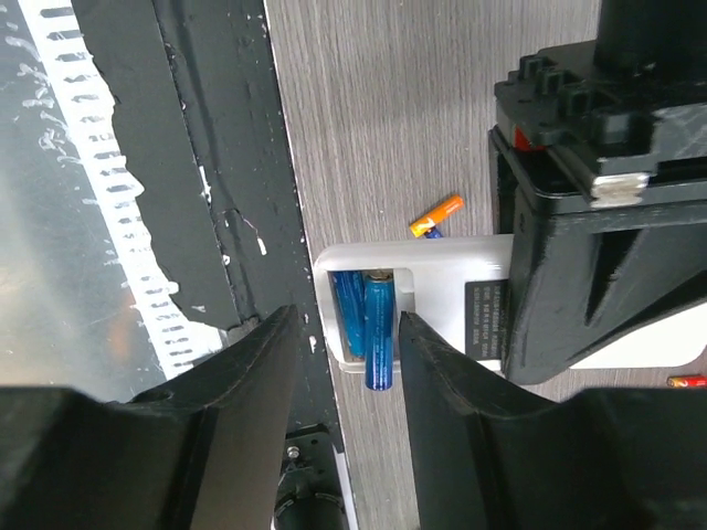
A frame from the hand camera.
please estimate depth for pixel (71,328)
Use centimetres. about 31.2 centimetres
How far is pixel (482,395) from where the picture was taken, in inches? about 3.0 inches
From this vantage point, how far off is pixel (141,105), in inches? about 10.2 inches
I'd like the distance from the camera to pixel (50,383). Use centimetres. about 32.7 centimetres
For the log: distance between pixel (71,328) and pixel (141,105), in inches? about 6.7 inches
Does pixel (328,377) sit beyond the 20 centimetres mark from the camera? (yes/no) yes
